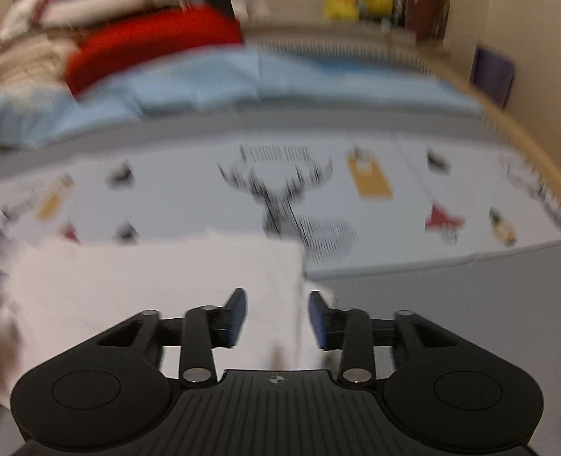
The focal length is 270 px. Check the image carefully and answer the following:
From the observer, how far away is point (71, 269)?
0.306m

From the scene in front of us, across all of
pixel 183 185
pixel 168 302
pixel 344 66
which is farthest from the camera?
pixel 344 66

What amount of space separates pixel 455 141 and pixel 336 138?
1.024ft

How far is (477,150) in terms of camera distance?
0.517m

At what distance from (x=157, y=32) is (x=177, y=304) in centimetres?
70.5

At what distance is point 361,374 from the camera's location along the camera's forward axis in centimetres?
5.6

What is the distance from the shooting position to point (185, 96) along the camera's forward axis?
61.4cm

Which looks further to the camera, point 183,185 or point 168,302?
point 183,185

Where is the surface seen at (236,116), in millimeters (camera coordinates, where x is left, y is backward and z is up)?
(99, -580, 254)

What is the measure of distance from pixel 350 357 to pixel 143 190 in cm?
45.3

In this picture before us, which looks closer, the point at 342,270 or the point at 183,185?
the point at 342,270

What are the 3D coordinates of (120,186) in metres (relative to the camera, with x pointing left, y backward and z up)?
(0.293, -0.434, 0.077)

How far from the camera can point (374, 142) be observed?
1.670ft

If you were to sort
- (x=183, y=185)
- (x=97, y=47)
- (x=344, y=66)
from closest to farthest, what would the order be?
(x=183, y=185)
(x=97, y=47)
(x=344, y=66)

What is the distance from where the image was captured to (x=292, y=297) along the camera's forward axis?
0.283m

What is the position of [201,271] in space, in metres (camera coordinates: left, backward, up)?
(0.094, -0.313, -0.052)

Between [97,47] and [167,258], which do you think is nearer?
[167,258]

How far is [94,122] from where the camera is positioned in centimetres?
61.8

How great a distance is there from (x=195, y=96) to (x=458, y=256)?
0.670 meters

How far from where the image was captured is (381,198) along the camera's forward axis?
0.403m

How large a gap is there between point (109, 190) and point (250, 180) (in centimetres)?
26.7

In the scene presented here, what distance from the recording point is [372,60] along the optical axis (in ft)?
3.046

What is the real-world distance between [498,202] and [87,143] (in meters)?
0.953
